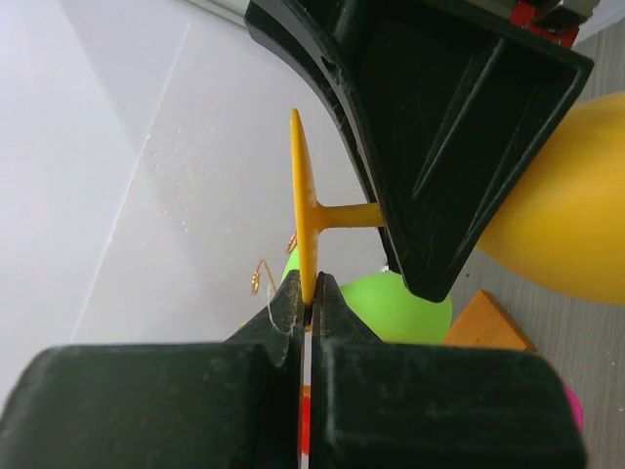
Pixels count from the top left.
Is it the case that the spot at [543, 309] is closer to the camera than the spot at [515, 54]? (yes/no)
=> No.
Is it the case that the spot at [539, 35] is closer to the camera than the spot at [333, 373]? (yes/no)
=> No.
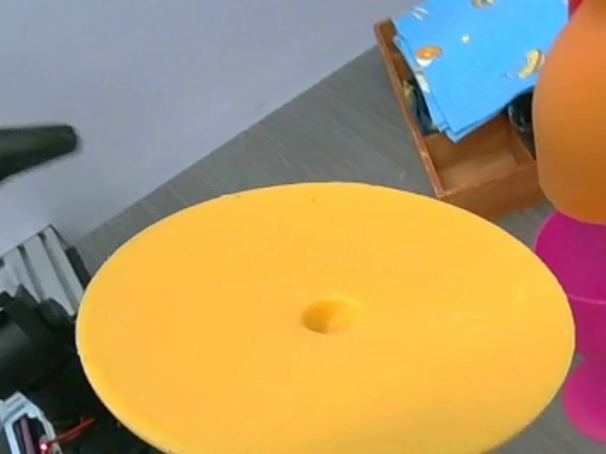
Is it the case that the spot at [483, 190] is closer to the camera than the spot at [342, 28]? (yes/no)
=> Yes.
Is it the case that the spot at [173, 407] is closer to the camera than the spot at [294, 248]? (yes/no)
=> Yes.
